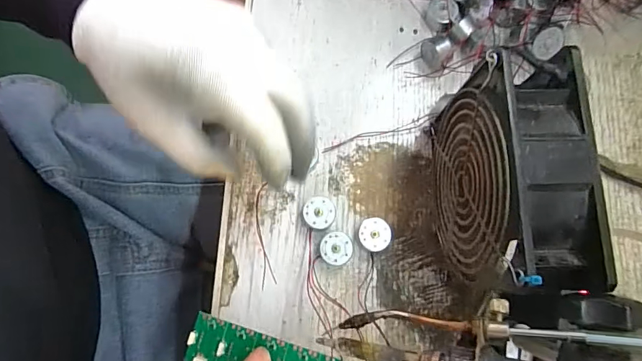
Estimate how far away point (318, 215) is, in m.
0.287
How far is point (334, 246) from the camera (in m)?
0.283
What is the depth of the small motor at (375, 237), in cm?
29.4
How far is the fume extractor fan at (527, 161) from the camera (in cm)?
24.8
